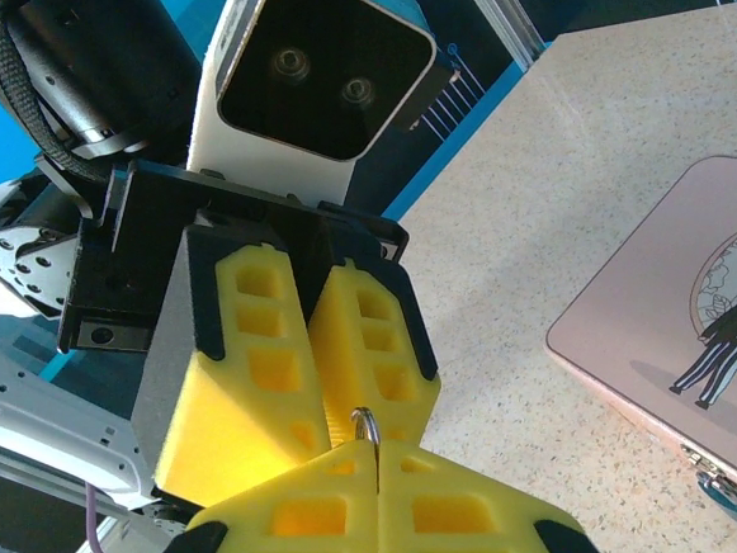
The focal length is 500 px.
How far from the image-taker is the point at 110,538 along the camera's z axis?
2.443 ft

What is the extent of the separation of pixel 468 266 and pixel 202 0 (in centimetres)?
50.2

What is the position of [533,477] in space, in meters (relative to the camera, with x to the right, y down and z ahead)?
(0.126, 0.153, 0.375)

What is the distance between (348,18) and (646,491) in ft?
1.114

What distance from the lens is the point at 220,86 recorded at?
0.421 feet

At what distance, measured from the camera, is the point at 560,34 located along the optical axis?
0.788m

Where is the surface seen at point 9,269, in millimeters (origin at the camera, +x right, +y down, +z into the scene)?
(-168, -3, 231)

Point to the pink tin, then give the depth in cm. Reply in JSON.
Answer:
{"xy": [634, 326], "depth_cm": 29.8}

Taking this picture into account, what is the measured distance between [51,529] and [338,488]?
119.1 cm

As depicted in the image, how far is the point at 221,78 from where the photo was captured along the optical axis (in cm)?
12.7

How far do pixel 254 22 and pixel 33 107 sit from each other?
0.105 meters

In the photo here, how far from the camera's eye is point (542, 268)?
504 mm

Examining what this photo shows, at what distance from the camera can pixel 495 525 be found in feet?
0.208

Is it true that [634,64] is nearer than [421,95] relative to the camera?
No

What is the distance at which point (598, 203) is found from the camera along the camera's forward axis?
0.504 metres

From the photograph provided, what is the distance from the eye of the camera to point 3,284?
0.240 meters

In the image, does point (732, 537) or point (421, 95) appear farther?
point (732, 537)
